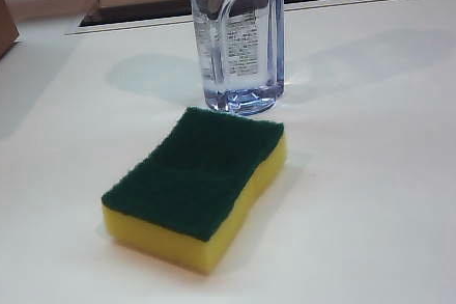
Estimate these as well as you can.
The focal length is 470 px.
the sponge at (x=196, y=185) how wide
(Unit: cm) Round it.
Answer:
7
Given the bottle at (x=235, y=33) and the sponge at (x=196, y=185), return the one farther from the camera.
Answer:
bottle
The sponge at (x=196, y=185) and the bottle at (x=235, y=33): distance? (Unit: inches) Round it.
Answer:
5
